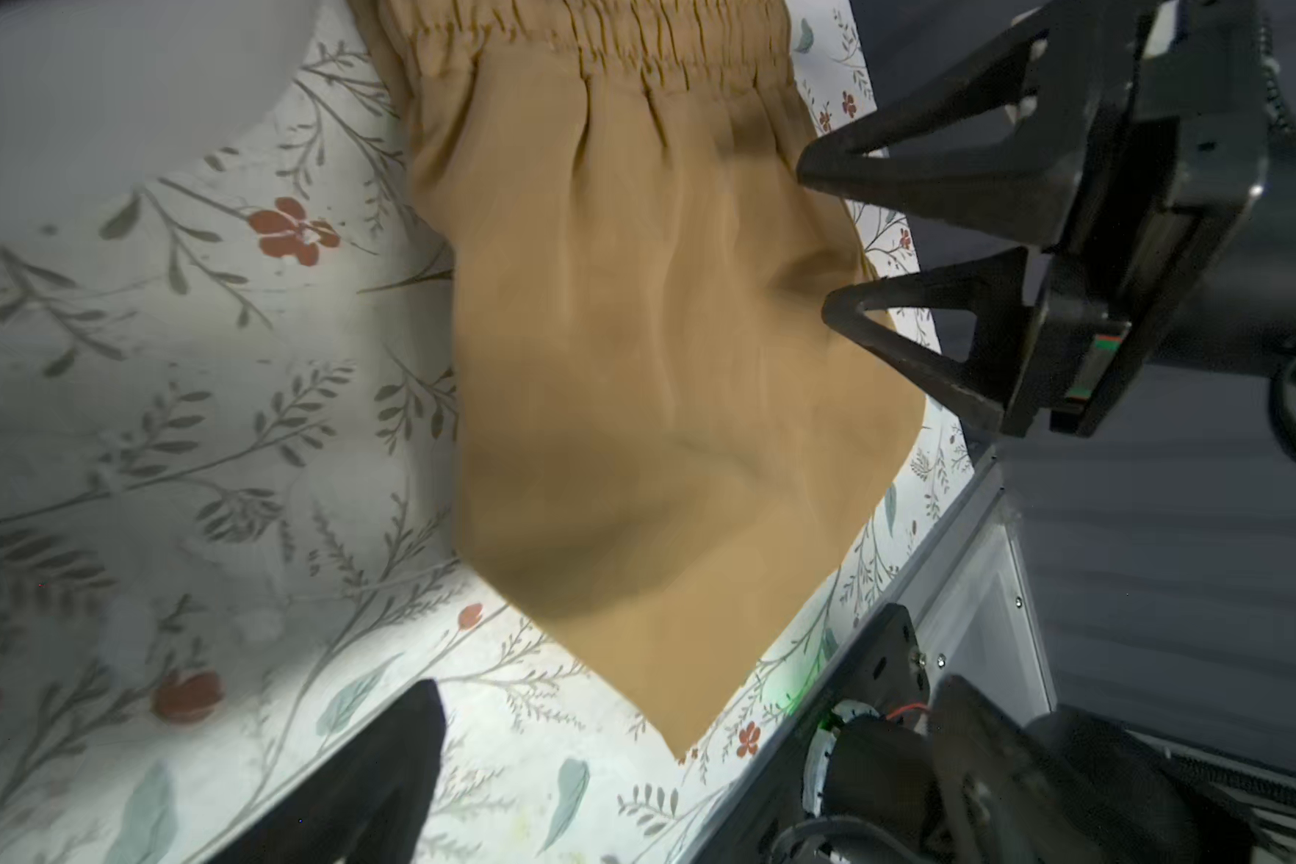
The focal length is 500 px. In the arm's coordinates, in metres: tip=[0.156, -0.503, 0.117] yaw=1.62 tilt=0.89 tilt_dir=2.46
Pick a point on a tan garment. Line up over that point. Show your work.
Tan garment: at (688, 439)
Going straight down, the gripper lands at: (497, 621)
Offset right in the image ≈ 0.046 m
Offset up in the image ≈ 0.057 m
Image right, in the arm's axes = (cos(yaw), sin(yaw)) = (cos(1.62), sin(1.62)) = (-0.049, 0.999)
Image up, in the arm's axes = (-sin(yaw), cos(yaw)) = (-0.999, -0.049)
Move = offset right × image right + offset up × image up = 0.046 × (-0.049, 0.999) + 0.057 × (-0.999, -0.049) = (-0.059, 0.043) m
Goal = tip + move = (0.156, -0.503) + (-0.059, 0.043) = (0.097, -0.460) m
Distance to move = √((-0.059)² + 0.043²) = 0.073 m
Lined up before the move (within 0.02 m)? 0.073 ≥ 0.02, so no
